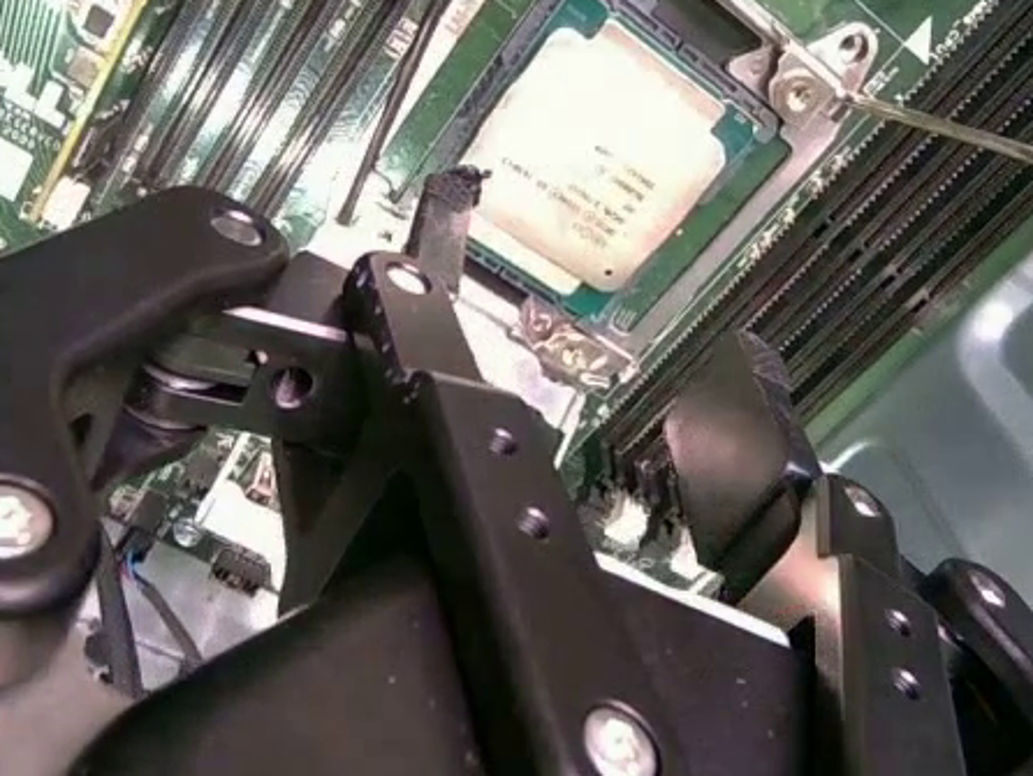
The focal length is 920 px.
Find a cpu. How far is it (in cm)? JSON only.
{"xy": [601, 184], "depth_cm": 17.6}
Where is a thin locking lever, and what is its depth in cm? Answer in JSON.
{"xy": [1017, 151], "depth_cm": 13.2}
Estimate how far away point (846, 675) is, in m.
0.083
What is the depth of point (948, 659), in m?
0.109
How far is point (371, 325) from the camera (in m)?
0.106
